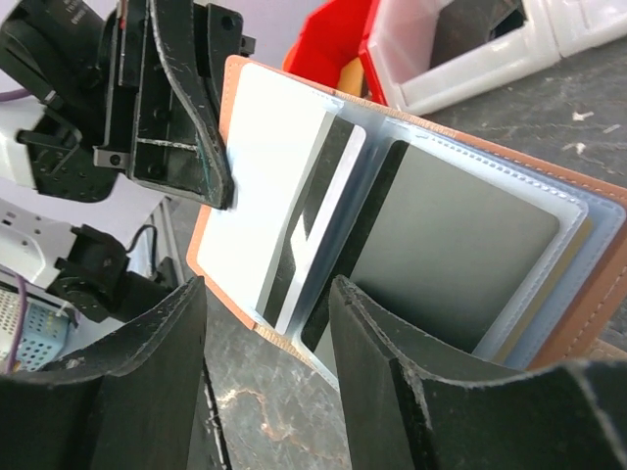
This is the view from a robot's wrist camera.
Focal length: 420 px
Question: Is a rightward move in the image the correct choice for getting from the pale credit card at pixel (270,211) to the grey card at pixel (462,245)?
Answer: yes

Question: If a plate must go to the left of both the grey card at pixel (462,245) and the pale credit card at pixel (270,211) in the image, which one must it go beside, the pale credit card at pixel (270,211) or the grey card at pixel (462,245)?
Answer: the pale credit card

